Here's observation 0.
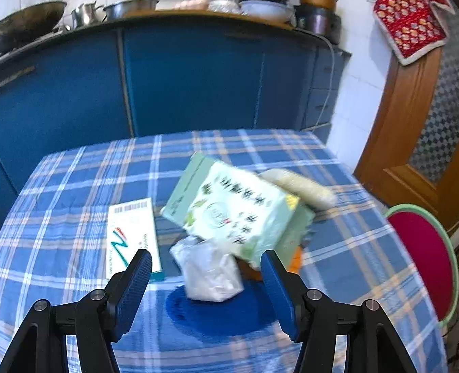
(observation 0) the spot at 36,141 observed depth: 0.33 meters
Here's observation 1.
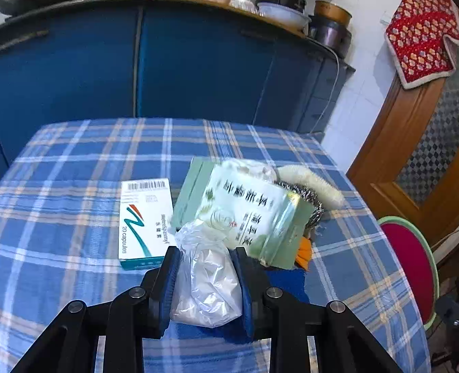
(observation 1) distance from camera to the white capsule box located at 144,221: 0.16 meters
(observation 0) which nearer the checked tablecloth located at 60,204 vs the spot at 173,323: the spot at 173,323
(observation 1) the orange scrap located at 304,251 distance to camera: 0.19 meters
